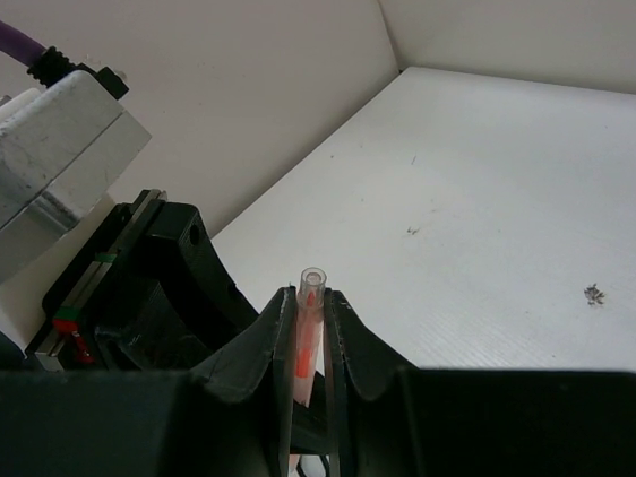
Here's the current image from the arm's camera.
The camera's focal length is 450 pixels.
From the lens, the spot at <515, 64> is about 60.9 cm away.
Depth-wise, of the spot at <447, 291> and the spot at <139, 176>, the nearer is the spot at <447, 291>.
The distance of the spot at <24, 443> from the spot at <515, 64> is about 69.5 cm.
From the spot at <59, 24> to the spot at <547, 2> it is 56.5 cm.
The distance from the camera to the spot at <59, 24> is 50.5 cm.
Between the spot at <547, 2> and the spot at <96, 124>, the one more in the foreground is the spot at <96, 124>.
